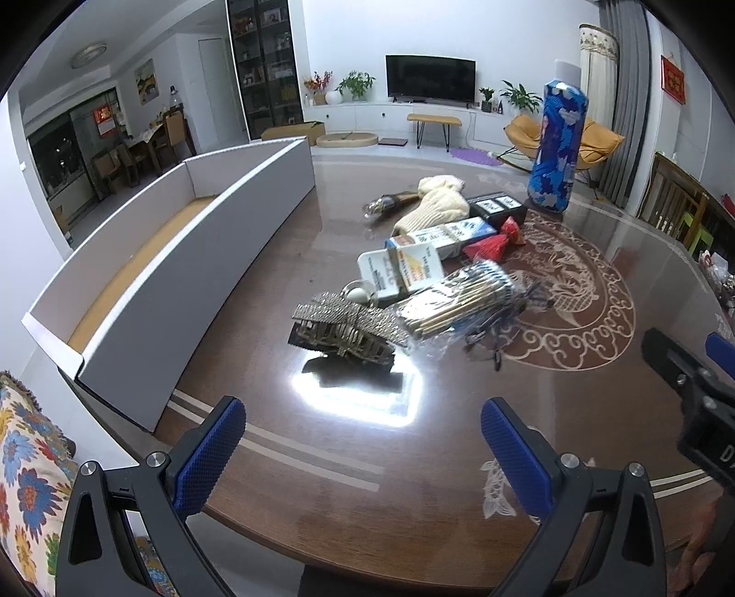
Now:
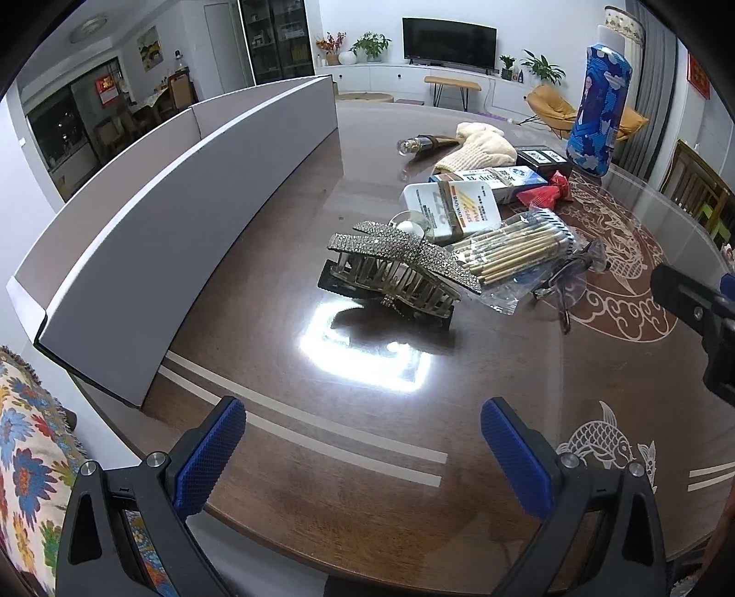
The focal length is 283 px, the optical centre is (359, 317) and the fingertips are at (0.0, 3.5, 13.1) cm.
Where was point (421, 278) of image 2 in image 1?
[362, 336]
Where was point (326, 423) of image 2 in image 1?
[295, 444]
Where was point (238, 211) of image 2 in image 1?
[228, 275]
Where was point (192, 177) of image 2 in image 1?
[191, 251]
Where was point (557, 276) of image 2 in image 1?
[492, 321]
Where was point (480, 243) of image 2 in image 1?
[421, 300]
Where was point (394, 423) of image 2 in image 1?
[344, 444]
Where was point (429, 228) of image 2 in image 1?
[375, 292]
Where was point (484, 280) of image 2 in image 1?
[422, 332]
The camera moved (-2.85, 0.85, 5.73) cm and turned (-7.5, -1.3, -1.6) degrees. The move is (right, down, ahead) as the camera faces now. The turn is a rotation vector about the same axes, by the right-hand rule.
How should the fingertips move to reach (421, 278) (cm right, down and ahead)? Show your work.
Match in image 1: (362, 336)
Lens distortion: small
Corrected for the turn = (362, 336) rotated by (7.5, 1.3, 1.6) degrees = (368, 299)
Disparity in x = 368 - 421 = -53 px
Pixels from centre = 368 - 359 = 9 px
Depth = (focal length * move right - pixels from centre * move ahead) / disparity = (283 * (-2.85) - 9 * 5.73) / (-53) = (-806.55 - 51.57) / (-53) = -858.12 / (-53) = 16.2 cm
Right of the camera ~ 3.7 cm
Down from the camera ~ -2.3 cm
From the fingertips = (right, down, depth) - fingertips = (3.7, -2.3, 16.2) - (0.0, 3.5, 13.1) = (3.7, -5.8, 3.1) cm
Is that point where the fingertips would close? no
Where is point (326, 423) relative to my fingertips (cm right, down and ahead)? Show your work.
Match in image 1: (295, 444)
Lens distortion: too large to triangulate
Estimated depth ~ 15.5 cm
Right of the camera ~ -1.9 cm
Down from the camera ~ 6.1 cm
From the fingertips = (right, down, depth) - fingertips = (-1.9, 6.1, 15.5) - (0.0, 3.5, 13.1) = (-1.9, 2.6, 2.4) cm
Is that point where the fingertips would close? no
